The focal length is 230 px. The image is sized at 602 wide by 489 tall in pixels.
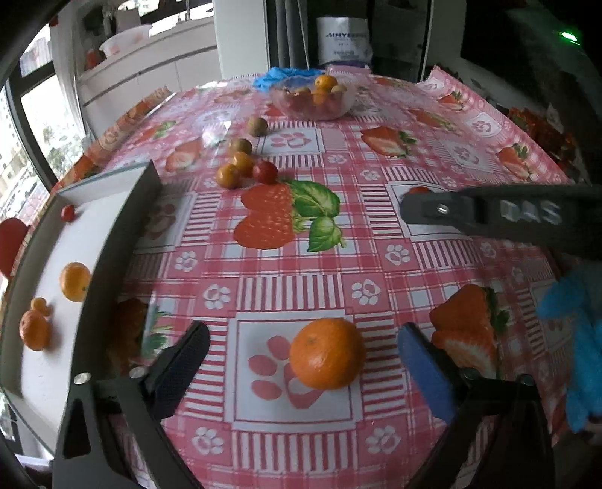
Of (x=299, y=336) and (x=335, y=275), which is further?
(x=335, y=275)

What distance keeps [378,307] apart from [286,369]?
0.068 meters

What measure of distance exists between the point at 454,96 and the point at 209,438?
0.710 metres

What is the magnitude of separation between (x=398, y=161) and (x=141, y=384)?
0.276 m

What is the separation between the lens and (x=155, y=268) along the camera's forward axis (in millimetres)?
158

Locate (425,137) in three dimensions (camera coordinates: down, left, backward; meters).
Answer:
(-0.175, -0.177, -0.271)

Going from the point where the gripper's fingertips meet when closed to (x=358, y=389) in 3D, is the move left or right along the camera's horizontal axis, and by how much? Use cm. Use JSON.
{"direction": "right", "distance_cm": 3.1}

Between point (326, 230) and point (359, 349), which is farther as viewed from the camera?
point (326, 230)

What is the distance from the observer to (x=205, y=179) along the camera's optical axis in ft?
0.710

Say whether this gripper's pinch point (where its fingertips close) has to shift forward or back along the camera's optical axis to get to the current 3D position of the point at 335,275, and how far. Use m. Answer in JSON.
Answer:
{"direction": "forward", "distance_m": 0.022}

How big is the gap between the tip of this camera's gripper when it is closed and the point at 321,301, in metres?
0.018

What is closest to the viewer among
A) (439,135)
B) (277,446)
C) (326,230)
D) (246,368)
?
(277,446)

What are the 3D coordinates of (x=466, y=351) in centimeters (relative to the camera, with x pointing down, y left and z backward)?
(6.2, -10.7, -11.6)

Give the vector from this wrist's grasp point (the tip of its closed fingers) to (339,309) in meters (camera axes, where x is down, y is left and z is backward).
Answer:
(-0.003, -0.023, -0.009)

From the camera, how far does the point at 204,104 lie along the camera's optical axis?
0.374 metres

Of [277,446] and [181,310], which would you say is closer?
[277,446]

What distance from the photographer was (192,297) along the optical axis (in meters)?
0.144

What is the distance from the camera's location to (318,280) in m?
0.151

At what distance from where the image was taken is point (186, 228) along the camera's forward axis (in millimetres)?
179

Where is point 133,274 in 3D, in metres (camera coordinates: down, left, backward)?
(0.014, 0.141, -0.155)

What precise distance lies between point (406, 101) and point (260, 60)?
3.276 ft

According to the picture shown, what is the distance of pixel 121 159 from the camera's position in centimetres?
27.2

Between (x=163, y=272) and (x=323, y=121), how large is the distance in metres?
0.275

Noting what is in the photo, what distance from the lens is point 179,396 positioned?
0.229 feet

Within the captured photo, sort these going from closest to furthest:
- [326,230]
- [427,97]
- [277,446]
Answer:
[277,446]
[326,230]
[427,97]

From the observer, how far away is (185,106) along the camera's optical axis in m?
0.385

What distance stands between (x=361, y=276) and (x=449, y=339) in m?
0.075
